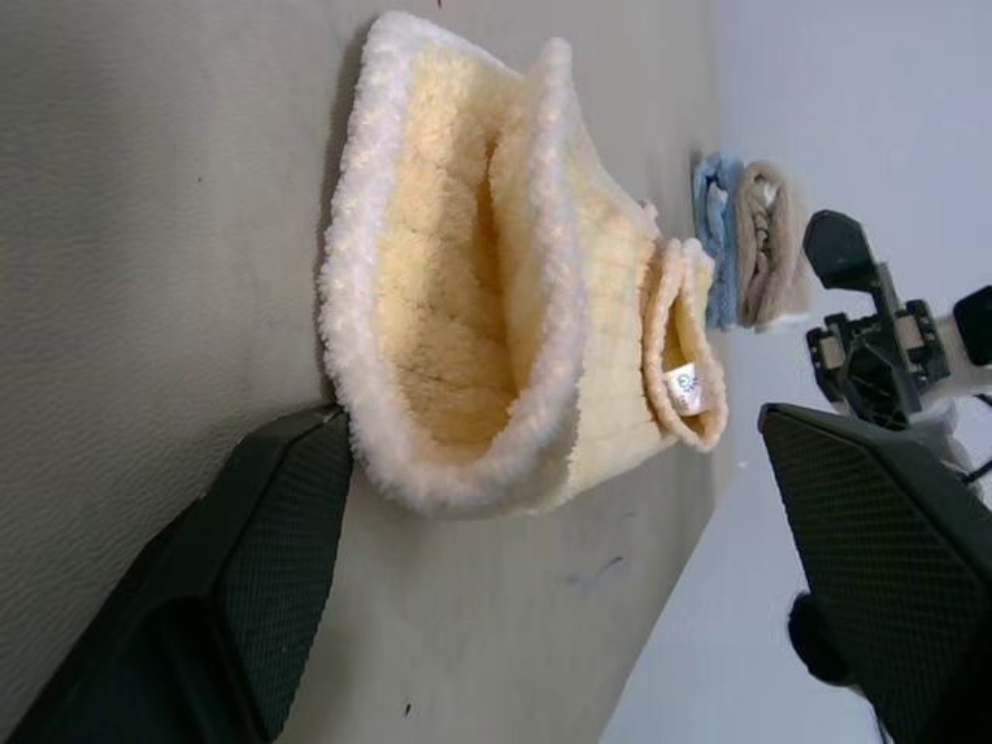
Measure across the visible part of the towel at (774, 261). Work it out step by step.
True span ≈ 13.6 cm
Opposite edges: (772, 164), (776, 328)
Span in pixels = √((776 − 772)² + (328 − 164)²) = 164 px
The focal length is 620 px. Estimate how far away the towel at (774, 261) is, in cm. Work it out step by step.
Distance from the camera = focal length × true span ÷ span in pixels = 620 × 13.6 ÷ 164 = 51.4 cm
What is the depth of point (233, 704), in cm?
6.3
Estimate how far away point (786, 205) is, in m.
0.498
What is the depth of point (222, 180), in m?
0.092
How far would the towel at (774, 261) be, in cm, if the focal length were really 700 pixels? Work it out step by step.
Distance from the camera = focal length × true span ÷ span in pixels = 700 × 13.6 ÷ 164 = 58.0 cm
